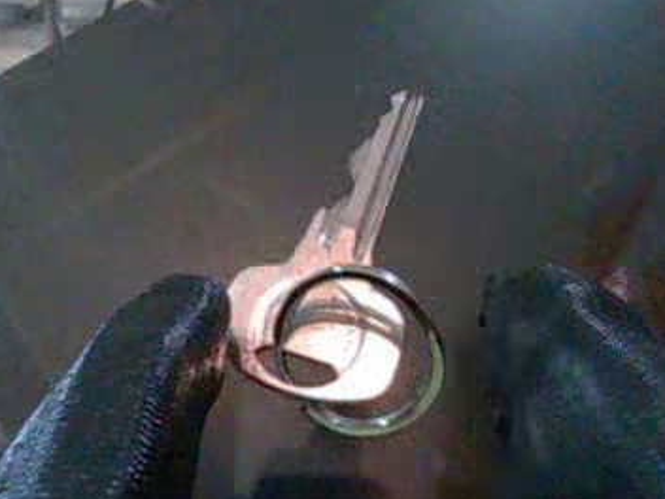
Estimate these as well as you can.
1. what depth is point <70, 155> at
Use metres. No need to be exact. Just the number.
0.16
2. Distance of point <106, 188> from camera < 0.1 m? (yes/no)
no
